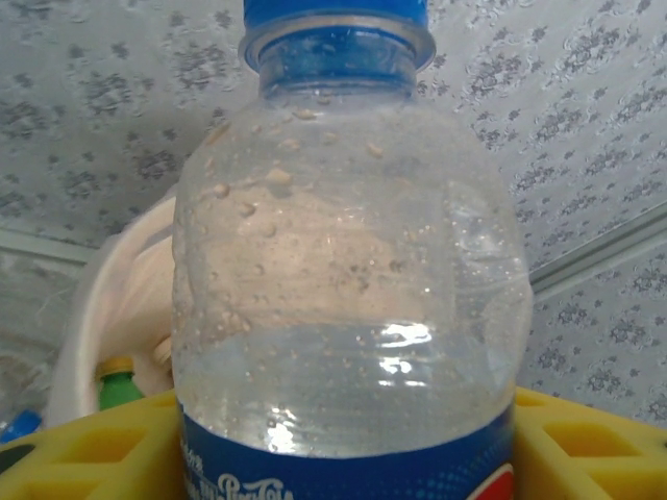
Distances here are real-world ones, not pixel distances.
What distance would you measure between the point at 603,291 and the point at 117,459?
76.9 cm

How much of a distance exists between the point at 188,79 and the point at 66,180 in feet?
0.62

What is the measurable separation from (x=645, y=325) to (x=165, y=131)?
70.8cm

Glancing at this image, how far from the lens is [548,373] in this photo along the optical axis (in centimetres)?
71.3

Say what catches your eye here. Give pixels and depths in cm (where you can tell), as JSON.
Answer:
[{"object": "green bottle", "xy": [118, 380], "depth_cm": 40.5}, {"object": "bin", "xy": [115, 292]}, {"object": "clear bottle", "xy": [349, 281]}]

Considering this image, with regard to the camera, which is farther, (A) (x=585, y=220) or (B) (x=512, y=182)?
(A) (x=585, y=220)

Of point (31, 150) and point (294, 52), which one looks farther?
point (31, 150)

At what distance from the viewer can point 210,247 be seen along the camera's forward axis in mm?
67

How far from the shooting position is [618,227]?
2.113ft

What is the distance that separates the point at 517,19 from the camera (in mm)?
338

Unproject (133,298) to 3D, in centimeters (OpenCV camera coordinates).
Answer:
(-16.6, 3.9, 33.0)

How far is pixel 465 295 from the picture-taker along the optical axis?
0.213 feet

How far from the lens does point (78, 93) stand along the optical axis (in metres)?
0.34

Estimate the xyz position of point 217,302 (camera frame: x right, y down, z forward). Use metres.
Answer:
(-0.019, 0.008, 0.064)

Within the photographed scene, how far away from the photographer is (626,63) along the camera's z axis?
15.27 inches

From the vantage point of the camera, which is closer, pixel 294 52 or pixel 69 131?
pixel 294 52

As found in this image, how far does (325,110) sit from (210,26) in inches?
11.67

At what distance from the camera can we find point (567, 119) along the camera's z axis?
440 mm
